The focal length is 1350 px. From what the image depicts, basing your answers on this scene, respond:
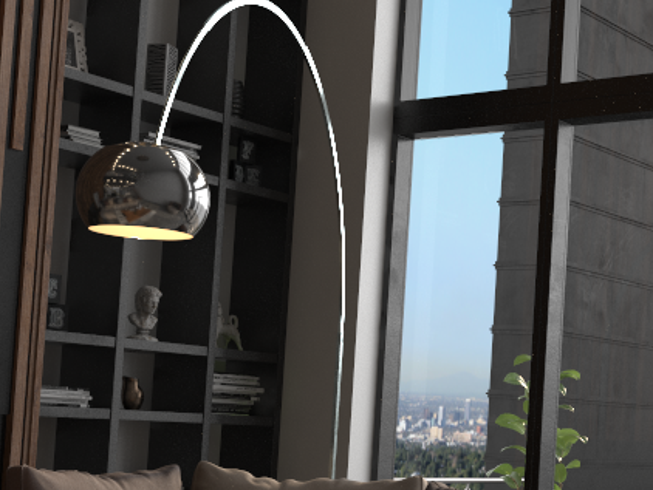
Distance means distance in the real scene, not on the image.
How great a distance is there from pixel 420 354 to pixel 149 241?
1309 millimetres

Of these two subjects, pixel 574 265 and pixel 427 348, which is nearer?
pixel 574 265

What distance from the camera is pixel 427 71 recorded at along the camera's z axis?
6308 millimetres

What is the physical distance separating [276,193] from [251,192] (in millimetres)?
161

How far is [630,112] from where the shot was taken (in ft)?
17.9

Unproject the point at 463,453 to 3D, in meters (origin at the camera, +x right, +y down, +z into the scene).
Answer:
(0.60, 0.92, 5.89)

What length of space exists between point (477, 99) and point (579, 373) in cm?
130

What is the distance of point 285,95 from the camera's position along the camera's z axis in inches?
254

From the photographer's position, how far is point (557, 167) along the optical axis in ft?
18.6

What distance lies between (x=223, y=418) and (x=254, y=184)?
110 centimetres

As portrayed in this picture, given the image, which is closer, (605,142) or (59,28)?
(59,28)

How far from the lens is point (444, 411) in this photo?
5.98 m

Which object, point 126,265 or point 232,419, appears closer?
point 126,265

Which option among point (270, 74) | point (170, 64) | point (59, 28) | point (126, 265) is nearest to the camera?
point (59, 28)

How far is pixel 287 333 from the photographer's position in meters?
6.30

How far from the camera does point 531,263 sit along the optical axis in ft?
19.0

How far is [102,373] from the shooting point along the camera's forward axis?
18.3ft

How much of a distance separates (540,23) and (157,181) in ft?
10.2

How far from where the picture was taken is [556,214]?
564 centimetres

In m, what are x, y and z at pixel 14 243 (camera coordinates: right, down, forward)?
(-1.12, 0.00, 5.03)

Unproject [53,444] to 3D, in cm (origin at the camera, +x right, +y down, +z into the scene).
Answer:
(-113, 83, 571)

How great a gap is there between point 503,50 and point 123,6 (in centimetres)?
164

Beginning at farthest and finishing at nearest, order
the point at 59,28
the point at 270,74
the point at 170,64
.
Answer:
the point at 270,74
the point at 170,64
the point at 59,28
